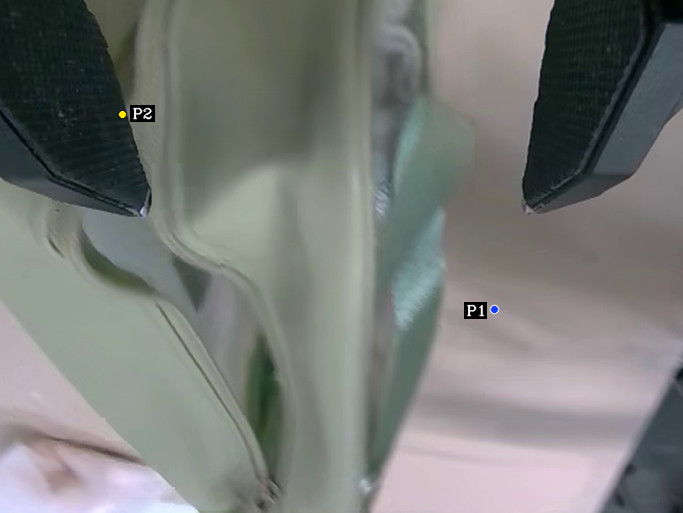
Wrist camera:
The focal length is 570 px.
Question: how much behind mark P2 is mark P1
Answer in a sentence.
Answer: The distance from the camera to mark P1 minus the distance to mark P2 comes out to 0.250 meters.

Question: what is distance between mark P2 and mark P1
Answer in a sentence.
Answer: distance from mark P2 to mark P1 is roughly 0.288 meters

